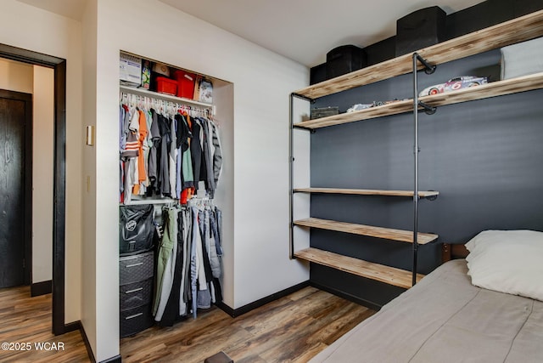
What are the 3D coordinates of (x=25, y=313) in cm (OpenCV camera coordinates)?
(-230, 123, 249)

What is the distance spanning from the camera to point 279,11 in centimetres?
207

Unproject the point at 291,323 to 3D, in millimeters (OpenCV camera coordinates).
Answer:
(174, 1238, 2334)

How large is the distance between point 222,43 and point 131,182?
1.41 m

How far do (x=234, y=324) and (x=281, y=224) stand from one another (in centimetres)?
103

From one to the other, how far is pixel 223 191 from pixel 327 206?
118 centimetres

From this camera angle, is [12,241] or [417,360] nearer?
[417,360]

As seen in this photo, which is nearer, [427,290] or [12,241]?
[427,290]

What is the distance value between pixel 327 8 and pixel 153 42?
133 centimetres

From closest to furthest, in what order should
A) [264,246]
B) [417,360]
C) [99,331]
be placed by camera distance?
[417,360], [99,331], [264,246]

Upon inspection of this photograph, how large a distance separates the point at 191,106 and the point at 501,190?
2632 millimetres

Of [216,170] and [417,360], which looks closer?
[417,360]

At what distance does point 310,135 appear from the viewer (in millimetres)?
3145

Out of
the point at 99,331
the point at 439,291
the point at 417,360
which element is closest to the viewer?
the point at 417,360

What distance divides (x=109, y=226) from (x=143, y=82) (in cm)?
120

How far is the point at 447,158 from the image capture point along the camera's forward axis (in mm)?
2133

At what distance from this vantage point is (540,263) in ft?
4.25

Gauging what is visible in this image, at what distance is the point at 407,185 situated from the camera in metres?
2.38

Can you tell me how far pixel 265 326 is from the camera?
7.52 feet

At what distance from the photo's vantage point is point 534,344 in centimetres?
89

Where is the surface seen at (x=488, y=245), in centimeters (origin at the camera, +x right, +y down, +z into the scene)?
(126, 37, 155)

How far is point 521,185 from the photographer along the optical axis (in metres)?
1.81

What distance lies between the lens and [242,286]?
2.49m
